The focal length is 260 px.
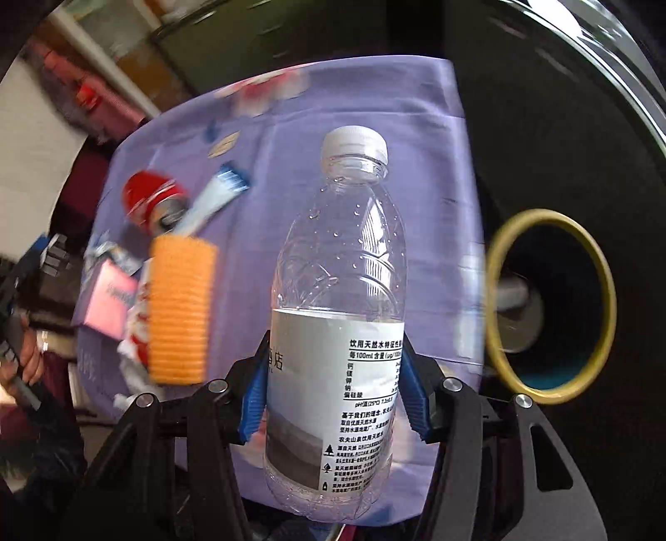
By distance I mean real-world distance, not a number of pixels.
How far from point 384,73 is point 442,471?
0.378 m

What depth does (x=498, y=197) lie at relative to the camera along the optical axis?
0.673 feet

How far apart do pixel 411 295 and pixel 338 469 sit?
15.5 centimetres

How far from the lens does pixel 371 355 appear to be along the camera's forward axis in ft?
0.265

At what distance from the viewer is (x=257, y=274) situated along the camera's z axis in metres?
0.238

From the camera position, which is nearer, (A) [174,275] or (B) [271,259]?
(A) [174,275]

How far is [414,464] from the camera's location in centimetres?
16.9

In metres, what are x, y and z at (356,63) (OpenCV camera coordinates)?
(0.035, -0.288, 0.260)

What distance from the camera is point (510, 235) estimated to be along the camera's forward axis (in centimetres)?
19.7

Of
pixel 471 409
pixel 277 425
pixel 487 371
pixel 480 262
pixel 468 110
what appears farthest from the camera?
pixel 468 110

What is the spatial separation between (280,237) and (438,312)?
0.159 m

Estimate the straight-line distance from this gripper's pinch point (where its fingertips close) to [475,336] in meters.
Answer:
0.132

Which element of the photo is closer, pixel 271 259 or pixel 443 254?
pixel 443 254

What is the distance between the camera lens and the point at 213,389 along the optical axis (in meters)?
0.074

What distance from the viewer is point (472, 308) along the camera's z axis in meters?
0.190

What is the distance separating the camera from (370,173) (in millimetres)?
108

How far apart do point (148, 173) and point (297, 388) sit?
0.334 metres

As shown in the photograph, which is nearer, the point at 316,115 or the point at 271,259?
the point at 271,259

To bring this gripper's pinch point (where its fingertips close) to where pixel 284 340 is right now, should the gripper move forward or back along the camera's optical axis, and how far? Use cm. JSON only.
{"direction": "back", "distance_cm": 4.2}

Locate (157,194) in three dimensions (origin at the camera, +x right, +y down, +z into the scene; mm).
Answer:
(-195, -91, 230)

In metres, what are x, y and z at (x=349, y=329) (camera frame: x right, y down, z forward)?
(0.006, 0.017, 0.080)

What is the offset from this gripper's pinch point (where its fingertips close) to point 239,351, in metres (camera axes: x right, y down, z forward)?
(-0.087, 0.035, 0.095)

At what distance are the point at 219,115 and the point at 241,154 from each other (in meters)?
0.116

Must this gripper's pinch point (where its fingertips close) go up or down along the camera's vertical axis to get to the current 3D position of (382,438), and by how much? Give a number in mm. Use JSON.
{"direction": "down", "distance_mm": 26}

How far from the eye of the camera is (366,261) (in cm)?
9.0

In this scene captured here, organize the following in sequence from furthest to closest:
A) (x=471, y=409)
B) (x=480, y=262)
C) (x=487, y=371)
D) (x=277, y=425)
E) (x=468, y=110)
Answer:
1. (x=468, y=110)
2. (x=480, y=262)
3. (x=487, y=371)
4. (x=277, y=425)
5. (x=471, y=409)

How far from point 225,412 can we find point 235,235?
0.706 feet
